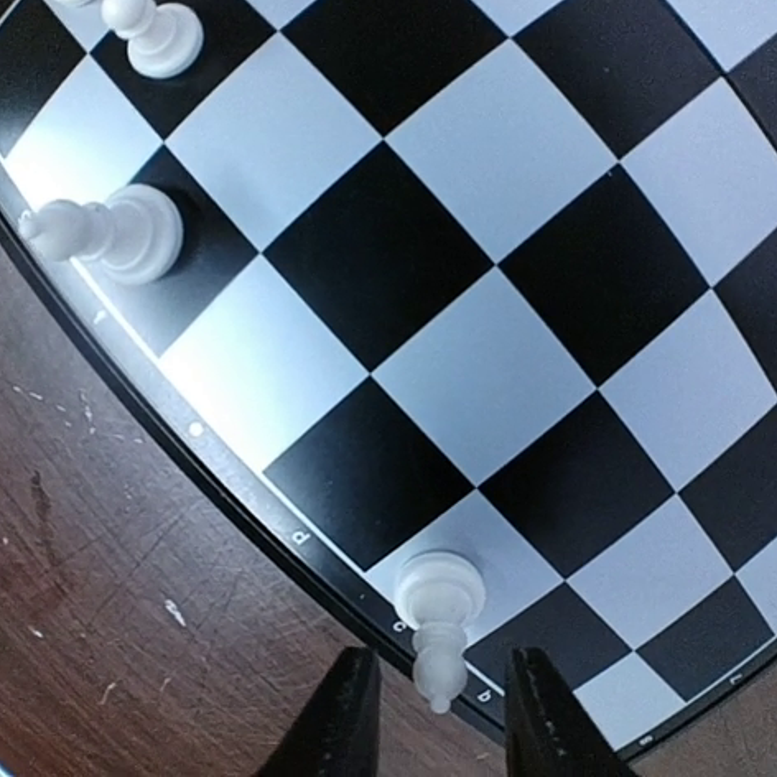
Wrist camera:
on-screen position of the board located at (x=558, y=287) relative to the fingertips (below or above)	above
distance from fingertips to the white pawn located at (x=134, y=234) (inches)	4
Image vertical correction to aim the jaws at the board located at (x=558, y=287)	up
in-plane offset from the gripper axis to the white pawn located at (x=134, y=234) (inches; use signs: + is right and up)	[-2, 3]
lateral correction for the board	right
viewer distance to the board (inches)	4
